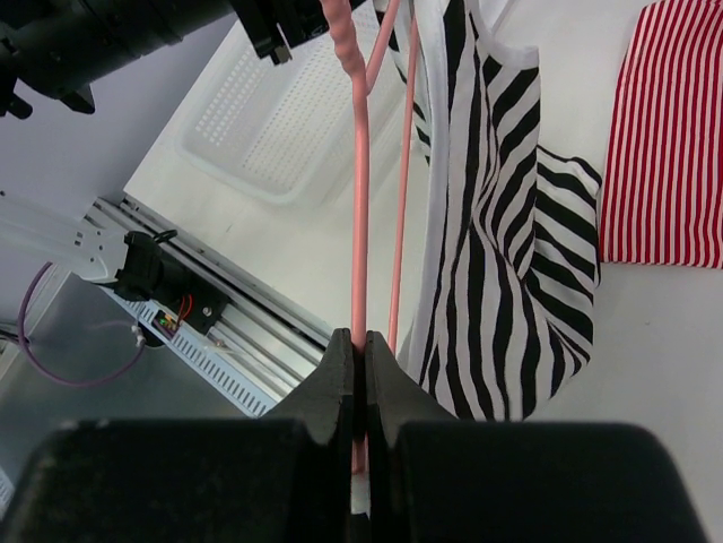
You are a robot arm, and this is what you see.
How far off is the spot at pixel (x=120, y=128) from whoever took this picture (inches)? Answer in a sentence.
The spot at pixel (x=120, y=128) has a depth from the camera of 32.9 inches.
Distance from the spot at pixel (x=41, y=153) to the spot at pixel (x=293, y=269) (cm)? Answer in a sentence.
As the crow flies, the spot at pixel (x=293, y=269) to the spot at pixel (x=41, y=153) is 50.3 centimeters.
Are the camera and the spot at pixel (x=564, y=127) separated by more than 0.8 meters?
No.
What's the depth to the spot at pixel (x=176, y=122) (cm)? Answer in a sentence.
Along the camera's viewing axis, the spot at pixel (x=176, y=122) is 83.9 centimeters out.
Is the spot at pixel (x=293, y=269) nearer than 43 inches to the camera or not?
Yes.
